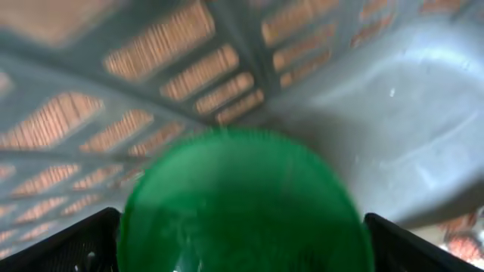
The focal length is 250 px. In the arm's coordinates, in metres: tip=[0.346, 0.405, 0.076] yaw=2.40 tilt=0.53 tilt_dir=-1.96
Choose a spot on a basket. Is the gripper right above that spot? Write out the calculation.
Basket: at (151, 52)
Where the gripper would land: (240, 223)
Gap right in the image ≈ -0.014 m
Gap up in the image ≈ 0.052 m
Image right, in the arm's axes = (cos(yaw), sin(yaw)) = (cos(2.40), sin(2.40)) = (-0.737, 0.675)
Image up, in the arm's axes = (-sin(yaw), cos(yaw)) = (-0.675, -0.737)
Move = gap right · image right + gap up · image up = -0.014 · (-0.737, 0.675) + 0.052 · (-0.675, -0.737) = (-0.025, -0.048) m
New position = tip + move = (0.346, 0.405) + (-0.025, -0.048) = (0.321, 0.357) m
Distance to move = √((-0.025)² + (-0.048)²) = 0.054 m
Lined up (within 0.02 m)? 0.054 ≥ 0.02, so no
